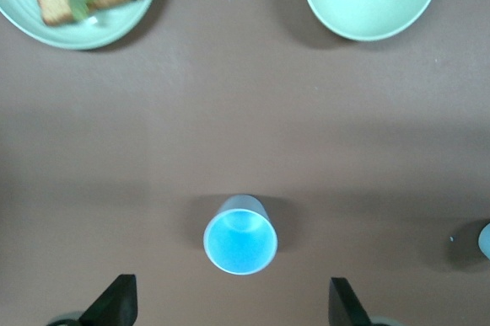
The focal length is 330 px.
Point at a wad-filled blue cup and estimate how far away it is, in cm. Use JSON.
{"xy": [240, 239], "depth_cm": 41.8}
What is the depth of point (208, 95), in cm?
39.6
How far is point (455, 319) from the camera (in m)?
0.471
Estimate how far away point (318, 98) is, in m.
0.396
